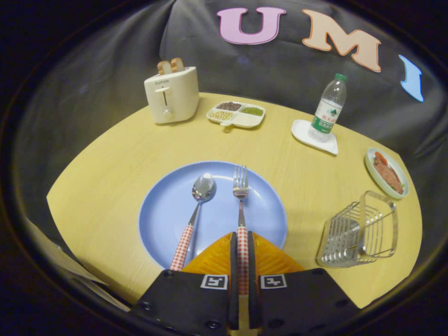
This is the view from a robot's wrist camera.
* **depth reading for the round wooden table at [119, 154]:** 347 mm
* **depth reading for the blue plate at [166, 209]:** 222 mm
* **depth reading for the toaster at [172, 94]:** 348 mm
* **depth reading for pixel [349, 82]:** 342 mm
